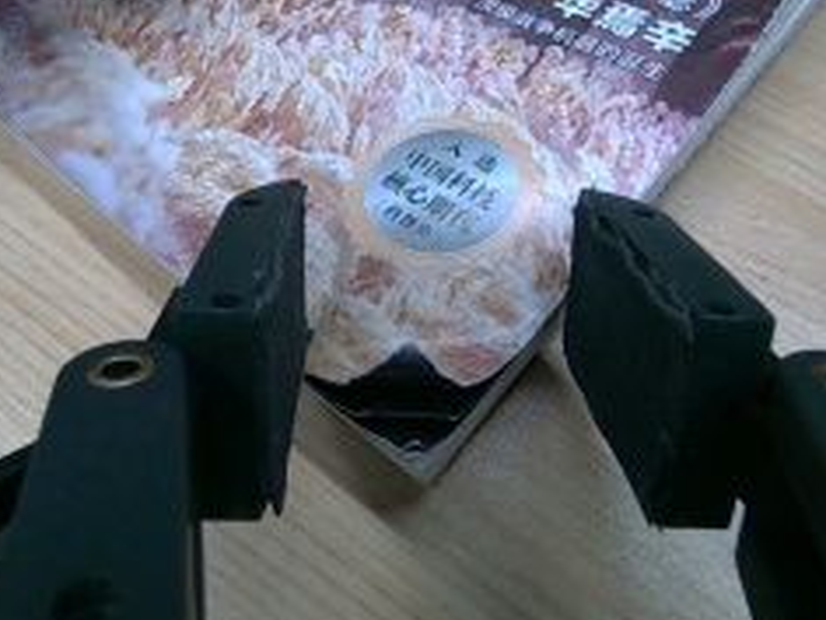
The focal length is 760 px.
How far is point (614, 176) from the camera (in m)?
0.11
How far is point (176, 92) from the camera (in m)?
0.14
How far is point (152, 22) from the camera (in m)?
0.15
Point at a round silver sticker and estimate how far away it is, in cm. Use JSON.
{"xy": [442, 194], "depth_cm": 11.0}
